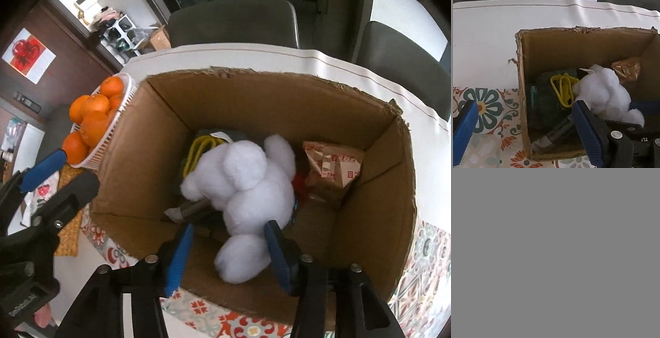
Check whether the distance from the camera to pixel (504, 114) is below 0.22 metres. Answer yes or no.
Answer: No
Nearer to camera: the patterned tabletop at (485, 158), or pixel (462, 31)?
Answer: The patterned tabletop at (485, 158)
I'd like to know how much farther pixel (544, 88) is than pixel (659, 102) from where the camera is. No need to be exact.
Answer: ~0.08 metres
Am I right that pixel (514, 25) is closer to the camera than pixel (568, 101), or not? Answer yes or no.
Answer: No
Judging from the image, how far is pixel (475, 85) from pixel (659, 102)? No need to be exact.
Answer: ~0.32 metres
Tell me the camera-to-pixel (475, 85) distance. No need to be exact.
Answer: ~0.30 metres
